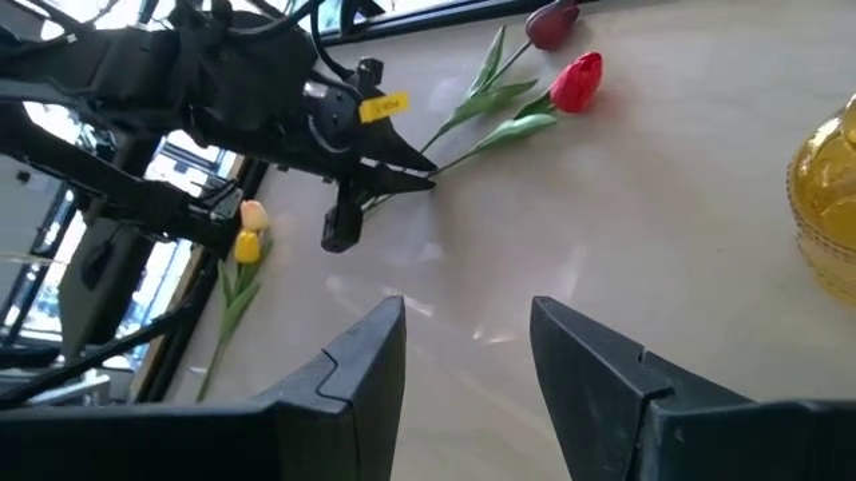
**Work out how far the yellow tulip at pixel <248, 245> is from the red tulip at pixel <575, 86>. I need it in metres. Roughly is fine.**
0.49 metres

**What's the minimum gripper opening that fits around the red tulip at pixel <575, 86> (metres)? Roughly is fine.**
0.03 metres

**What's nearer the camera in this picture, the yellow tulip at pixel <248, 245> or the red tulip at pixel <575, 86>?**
the red tulip

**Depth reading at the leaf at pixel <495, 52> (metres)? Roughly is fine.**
0.43 metres

